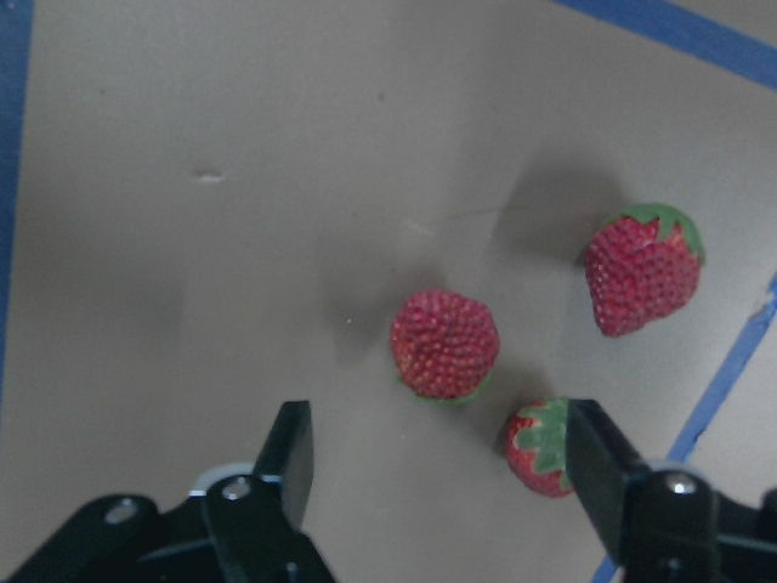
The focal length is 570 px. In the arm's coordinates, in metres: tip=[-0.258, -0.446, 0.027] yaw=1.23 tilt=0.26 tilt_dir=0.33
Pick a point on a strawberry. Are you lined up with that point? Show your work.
Strawberry: pixel (646, 255)
Going straight down, the gripper lands at: (420, 371)
Gap right in the image ≈ 0.057 m
Gap up in the image ≈ 0.046 m
Image right, in the arm's axes = (cos(yaw), sin(yaw)) = (cos(1.23), sin(1.23)) = (0.334, 0.942)
Image up, in the arm's axes = (-sin(yaw), cos(yaw)) = (-0.942, 0.334)
Move = gap right × image right + gap up × image up = 0.057 × (0.334, 0.942) + 0.046 × (-0.942, 0.334) = (-0.024, 0.069) m
New position = tip + move = (-0.258, -0.446) + (-0.024, 0.069) = (-0.282, -0.377) m
Distance to move = √((-0.024)² + 0.069²) = 0.073 m
Lined up (within 0.02 m)? 0.073 ≥ 0.02, so no
